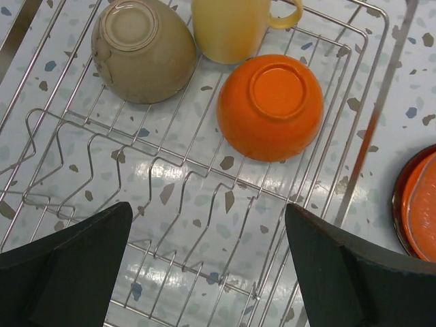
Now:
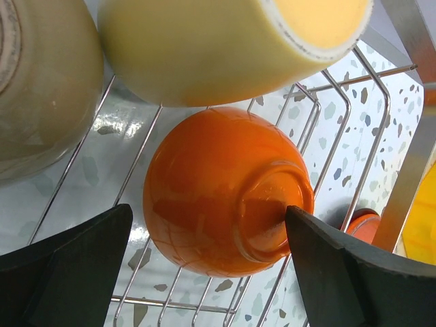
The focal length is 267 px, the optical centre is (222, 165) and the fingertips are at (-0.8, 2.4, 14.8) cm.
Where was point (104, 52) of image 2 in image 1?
[195, 41]
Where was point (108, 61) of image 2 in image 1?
[197, 45]
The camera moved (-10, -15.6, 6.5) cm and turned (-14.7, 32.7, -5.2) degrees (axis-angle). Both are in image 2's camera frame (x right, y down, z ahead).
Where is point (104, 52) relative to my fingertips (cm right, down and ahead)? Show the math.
Same point in image 1: (195, 41)
Lens distortion: small
With the camera's turn undone = (195, 41) rotated by (14.7, -32.7, 5.2) degrees = (4, -126)
Disparity in y = -126 − 52 = -178 px
Pixels from centre = -126 − 165 = -291 px
Depth = (focal length × move down − pixels from centre × move ahead) ÷ disparity = (267 × (-15.6) − (-291) × 6.5) ÷ (-178) = (-4165.2 − (-1891.5)) ÷ (-178) = -2273.7 ÷ (-178) = 12.8 cm
Right of the camera = (x − centre x) × depth ÷ focal length = (104 − 222) × 12.8 ÷ 267 = -5.7 cm
Down from the camera = (y − centre y) × depth ÷ focal length = (52 − 165) × 12.8 ÷ 267 = -5.4 cm
Offset = (right, down, depth) − fingertips = (-5.7, -5.4, 12.8) − (-0.8, 2.4, 14.8) = (-4.9, -7.8, -2.0) cm
Is that point where the fingertips would close? no
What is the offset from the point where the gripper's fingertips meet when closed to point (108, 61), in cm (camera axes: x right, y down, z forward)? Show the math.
Same point in image 1: (197, 45)
Lens distortion: small
With the camera's turn undone = (197, 45) rotated by (14.7, -32.7, 5.2) degrees = (8, -117)
Disparity in y = -117 − 61 = -178 px
Pixels from centre = -117 − 165 = -282 px
Depth = (focal length × move down − pixels from centre × move ahead) ÷ disparity = (267 × (-15.6) − (-282) × 6.5) ÷ (-178) = (-4165.2 − (-1833)) ÷ (-178) = -2332.2 ÷ (-178) = 13.1 cm
Right of the camera = (x − centre x) × depth ÷ focal length = (108 − 222) × 13.1 ÷ 267 = -5.6 cm
Down from the camera = (y − centre y) × depth ÷ focal length = (61 − 165) × 13.1 ÷ 267 = -5.1 cm
Offset = (right, down, depth) − fingertips = (-5.6, -5.1, 13.1) − (-0.8, 2.4, 14.8) = (-4.8, -7.5, -1.7) cm
Is that point where the fingertips would close? no
